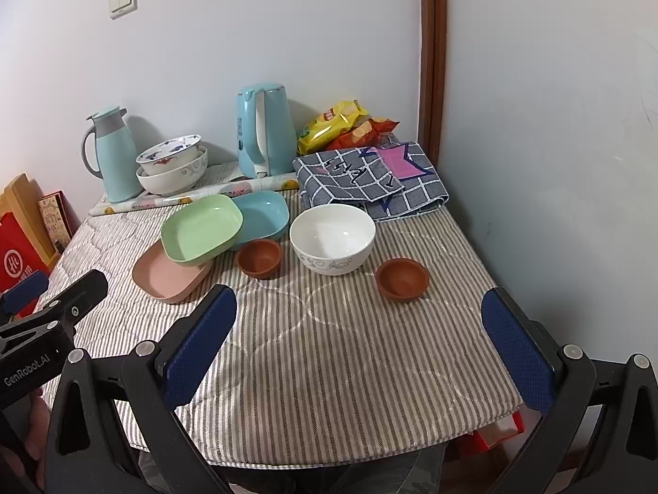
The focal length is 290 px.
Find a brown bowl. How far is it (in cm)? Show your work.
Location: (402, 278)
Edge pixels: (375, 280), (429, 280)
Size in the image = 429 - 375 = 54 px
Physical size ≈ 7.4 cm
Distance from the camera = focal length × physical size / size in the image = 290 × 7.4 / 54 = 39.7 cm
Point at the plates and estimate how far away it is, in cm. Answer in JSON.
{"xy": [201, 228], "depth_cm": 44.3}
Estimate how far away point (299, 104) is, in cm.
70.8
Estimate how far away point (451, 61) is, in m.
0.630
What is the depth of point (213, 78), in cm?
61.4
